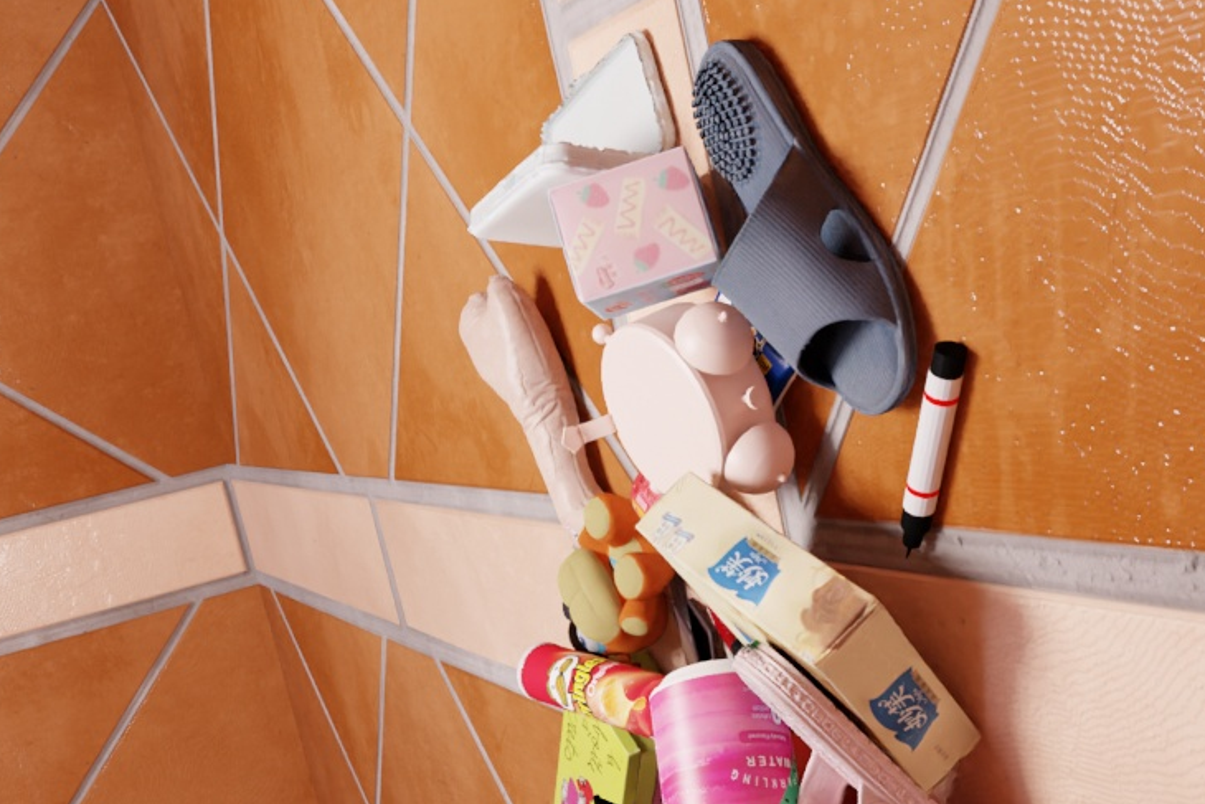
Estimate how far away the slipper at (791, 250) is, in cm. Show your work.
Opposite edges: (697, 70), (910, 392)
True span parallel to the image plane ≈ 23.1 cm
Span in the image = √((910 − 697)² + (392 − 70)²) = 386 px
Focal length ≈ 1510 px
Distance = focal length × true span / span in the image = 1510 × 23.1 / 386 = 90.4 cm
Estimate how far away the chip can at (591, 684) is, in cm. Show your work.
Opposite edges: (521, 664), (650, 708)
True span parallel to the image plane ≈ 10.9 cm
Span in the image = √((650 − 521)² + (708 − 664)²) = 136 px
Distance = focal length × true span / span in the image = 1510 × 10.9 / 136 = 121.0 cm
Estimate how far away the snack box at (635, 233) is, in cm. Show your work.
Opposite edges: (565, 260), (708, 211)
True span parallel to the image plane ≈ 10.0 cm
Span in the image = √((708 − 565)² + (260 − 211)²) = 151 px
Distance = focal length × true span / span in the image = 1510 × 10.0 / 151 = 100.0 cm
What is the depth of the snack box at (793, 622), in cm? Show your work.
Opposite edges: (661, 496), (971, 752)
True span parallel to the image plane ≈ 25.0 cm
Span in the image = √((971 − 661)² + (752 − 496)²) = 402 px
Distance = focal length × true span / span in the image = 1510 × 25.0 / 402 = 93.9 cm
